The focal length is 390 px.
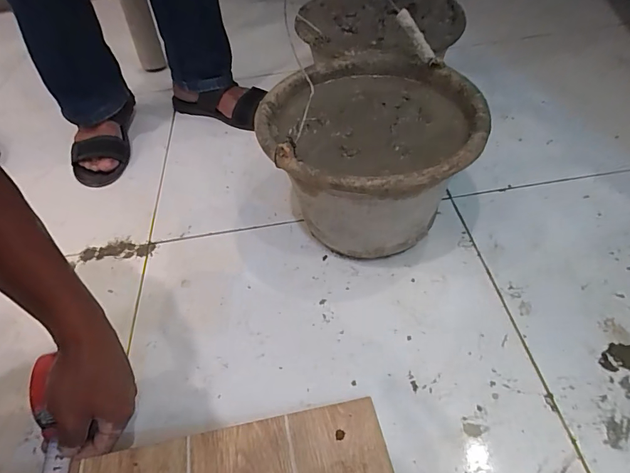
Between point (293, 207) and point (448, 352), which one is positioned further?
point (293, 207)

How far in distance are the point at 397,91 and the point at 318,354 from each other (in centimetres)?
37.2

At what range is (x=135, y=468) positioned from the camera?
15.12 inches

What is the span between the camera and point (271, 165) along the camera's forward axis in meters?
0.710

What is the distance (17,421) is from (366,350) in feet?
1.409

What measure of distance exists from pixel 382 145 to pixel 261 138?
0.491 feet

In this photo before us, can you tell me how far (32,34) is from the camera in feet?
2.029

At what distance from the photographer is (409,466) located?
40.6 cm

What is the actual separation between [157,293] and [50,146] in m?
0.542

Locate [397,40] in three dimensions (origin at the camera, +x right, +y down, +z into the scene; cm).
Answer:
(13.3, -31.4, 63.1)

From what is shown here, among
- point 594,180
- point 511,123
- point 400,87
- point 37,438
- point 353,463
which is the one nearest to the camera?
point 353,463

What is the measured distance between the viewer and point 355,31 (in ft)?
2.152

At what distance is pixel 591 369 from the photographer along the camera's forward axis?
0.451 meters

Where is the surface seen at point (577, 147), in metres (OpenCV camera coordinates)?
(0.468, -0.159, 0.701)

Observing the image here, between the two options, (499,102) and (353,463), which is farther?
(499,102)

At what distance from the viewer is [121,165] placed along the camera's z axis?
759 mm

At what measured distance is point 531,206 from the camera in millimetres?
621

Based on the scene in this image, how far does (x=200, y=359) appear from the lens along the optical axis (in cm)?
49.7

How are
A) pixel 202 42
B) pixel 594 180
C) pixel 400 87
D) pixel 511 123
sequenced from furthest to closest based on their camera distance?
1. pixel 202 42
2. pixel 511 123
3. pixel 594 180
4. pixel 400 87

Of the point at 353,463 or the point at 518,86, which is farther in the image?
the point at 518,86

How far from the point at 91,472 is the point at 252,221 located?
382mm

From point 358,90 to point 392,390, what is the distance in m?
0.408

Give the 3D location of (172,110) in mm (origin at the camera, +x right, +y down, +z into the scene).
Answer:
(-322, -283, 884)
